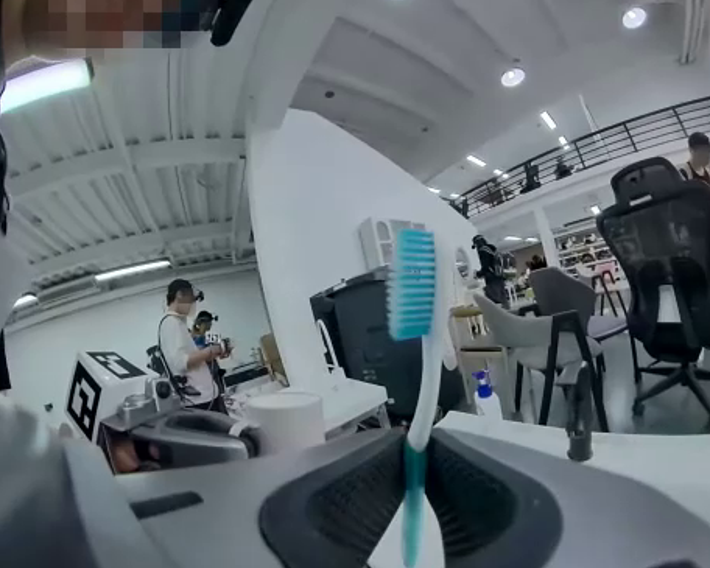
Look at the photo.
Is the distance from the camera to the point at (253, 181) smaller than the distance from the camera to the toothbrush @ (413, 288)?
Answer: no
Is the distance from the camera to the point at (351, 417) smaller than the distance from the camera to the point at (354, 182)?
Answer: yes
Is the distance from the camera to the point at (313, 134) smaller than the distance from the camera to the point at (587, 318)?
Answer: no
Is the distance from the camera to the point at (567, 143) smaller than the distance from the camera to the point at (452, 340)?
Answer: no
